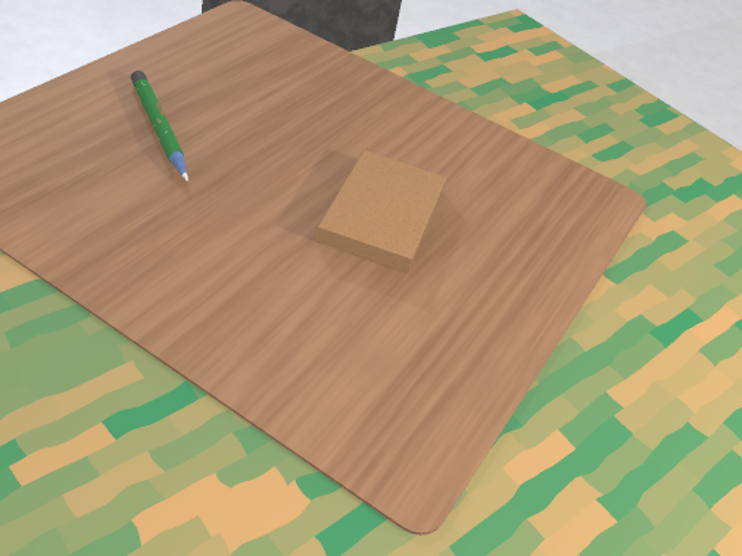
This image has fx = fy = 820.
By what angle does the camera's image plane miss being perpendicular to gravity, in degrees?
About 46°.
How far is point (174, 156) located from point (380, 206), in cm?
About 13.7 centimeters.
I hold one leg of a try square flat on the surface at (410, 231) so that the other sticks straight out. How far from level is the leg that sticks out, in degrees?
About 90°.
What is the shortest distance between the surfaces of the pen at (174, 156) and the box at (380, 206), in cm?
About 9.0 centimeters.
